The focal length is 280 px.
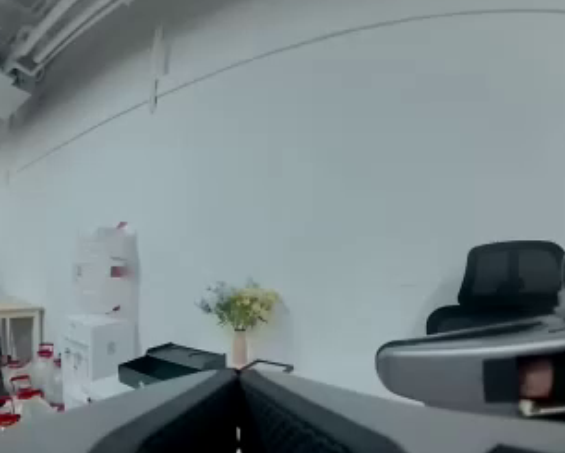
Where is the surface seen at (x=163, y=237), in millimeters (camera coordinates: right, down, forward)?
(-598, 55, 1317)

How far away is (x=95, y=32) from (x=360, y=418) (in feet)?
10.69

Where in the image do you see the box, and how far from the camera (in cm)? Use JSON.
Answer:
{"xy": [172, 365], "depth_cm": 76.7}

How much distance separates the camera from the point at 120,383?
68.5 centimetres

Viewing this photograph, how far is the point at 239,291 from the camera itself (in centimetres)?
95.0

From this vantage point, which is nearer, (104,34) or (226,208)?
(226,208)

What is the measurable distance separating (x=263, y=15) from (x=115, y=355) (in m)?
1.94

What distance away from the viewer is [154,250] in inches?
52.42

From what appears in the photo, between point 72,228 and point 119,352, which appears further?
point 72,228

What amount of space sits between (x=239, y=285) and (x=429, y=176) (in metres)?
0.83

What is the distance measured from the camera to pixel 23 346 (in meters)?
1.85

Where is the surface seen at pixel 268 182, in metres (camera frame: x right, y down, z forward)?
(-0.055, -0.185, 1.152)

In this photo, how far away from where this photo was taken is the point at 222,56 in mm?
1345

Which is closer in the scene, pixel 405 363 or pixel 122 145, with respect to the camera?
pixel 405 363

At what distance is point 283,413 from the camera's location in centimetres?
8.0

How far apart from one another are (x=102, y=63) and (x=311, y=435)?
269.4 centimetres

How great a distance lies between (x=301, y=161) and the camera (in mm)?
1112

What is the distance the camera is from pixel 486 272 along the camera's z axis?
0.73 meters
